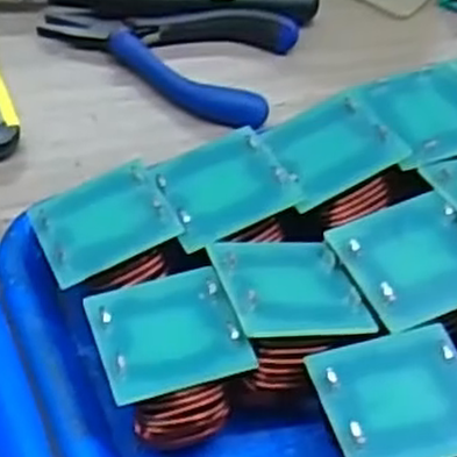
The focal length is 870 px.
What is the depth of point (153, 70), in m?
0.41
